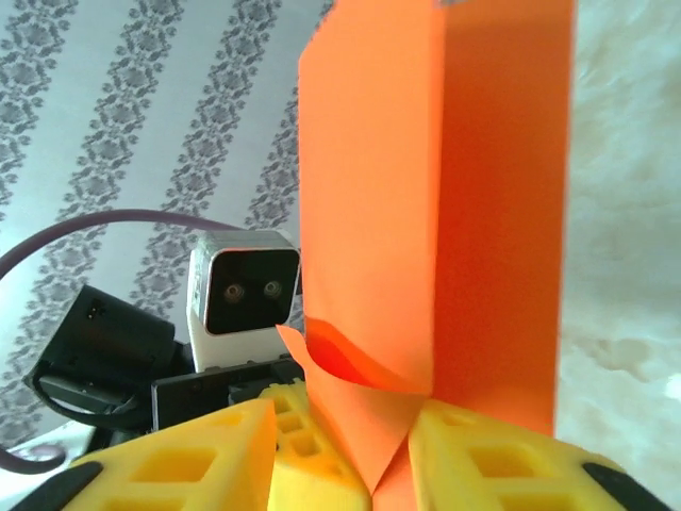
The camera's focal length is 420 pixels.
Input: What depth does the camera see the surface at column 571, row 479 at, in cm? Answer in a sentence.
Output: Seen from the camera, the surface at column 571, row 479 lies at a depth of 5.8 centimeters.
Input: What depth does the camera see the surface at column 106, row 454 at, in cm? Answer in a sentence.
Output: Seen from the camera, the surface at column 106, row 454 lies at a depth of 6.7 centimeters.
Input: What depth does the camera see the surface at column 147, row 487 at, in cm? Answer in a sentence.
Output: Seen from the camera, the surface at column 147, row 487 lies at a depth of 5.8 centimeters.
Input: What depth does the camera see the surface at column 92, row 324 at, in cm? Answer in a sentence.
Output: Seen from the camera, the surface at column 92, row 324 lies at a depth of 21.1 centimeters.
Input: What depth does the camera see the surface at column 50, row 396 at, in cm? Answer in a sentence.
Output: Seen from the camera, the surface at column 50, row 396 lies at a depth of 21.1 centimeters.
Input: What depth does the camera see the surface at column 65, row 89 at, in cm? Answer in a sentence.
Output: Seen from the camera, the surface at column 65, row 89 lies at a depth of 63.2 centimeters.
